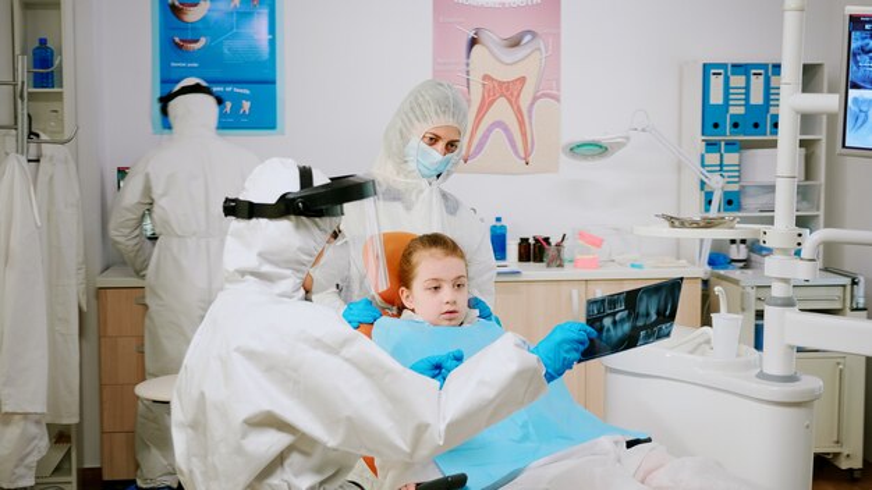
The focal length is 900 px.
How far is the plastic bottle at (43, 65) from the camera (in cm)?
386.5
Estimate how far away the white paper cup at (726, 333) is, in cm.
226.2
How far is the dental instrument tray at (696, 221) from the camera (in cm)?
275.8
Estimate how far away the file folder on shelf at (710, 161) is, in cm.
431.2
